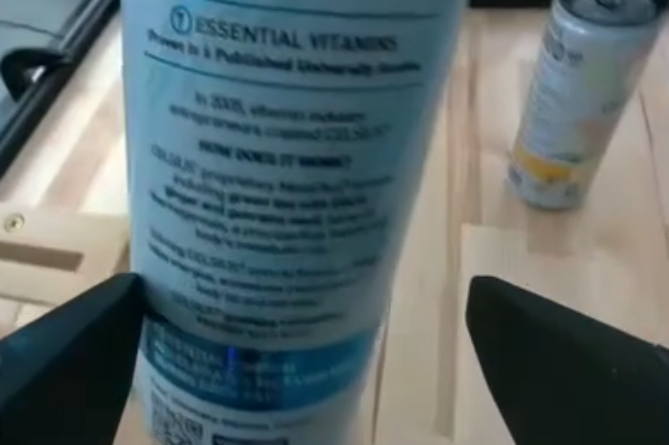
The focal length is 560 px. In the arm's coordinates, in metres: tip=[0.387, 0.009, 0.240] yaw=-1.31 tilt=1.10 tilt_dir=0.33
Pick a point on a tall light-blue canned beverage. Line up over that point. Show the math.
Tall light-blue canned beverage: at (293, 145)
Where the gripper would land: (307, 297)
Gap right in the picture ≈ 0.001 m
Gap up in the picture ≈ 0.000 m
Picture right, in the arm's axes = (cos(yaw), sin(yaw)) = (cos(-1.31), sin(-1.31)) = (0.258, -0.966)
Picture up, in the arm's axes = (-sin(yaw), cos(yaw)) = (0.966, 0.258)
Move = gap right * picture right + gap up * picture up = 0.001 * (0.258, -0.966) + 0.000 * (0.966, 0.258) = (0.000, -0.001) m
Goal = tip + move = (0.387, 0.009) + (0.000, -0.001) = (0.387, 0.008) m
Length of the move = sqrt(0.000^2 + (-0.001)^2) = 0.001 m
Lined up to begin with (within 0.02 m)? 0.001 < 0.02, so yes
